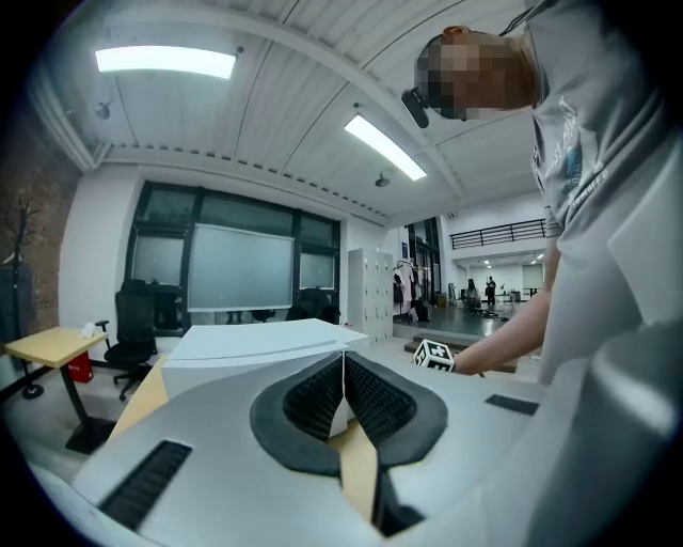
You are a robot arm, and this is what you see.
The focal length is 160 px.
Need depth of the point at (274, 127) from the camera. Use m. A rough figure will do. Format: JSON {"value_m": 1.4}
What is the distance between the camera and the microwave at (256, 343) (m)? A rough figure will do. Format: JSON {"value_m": 0.3}
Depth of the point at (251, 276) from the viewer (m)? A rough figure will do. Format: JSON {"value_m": 2.4}
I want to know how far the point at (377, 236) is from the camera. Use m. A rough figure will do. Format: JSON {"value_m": 3.7}
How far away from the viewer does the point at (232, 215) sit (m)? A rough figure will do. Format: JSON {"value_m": 2.3}
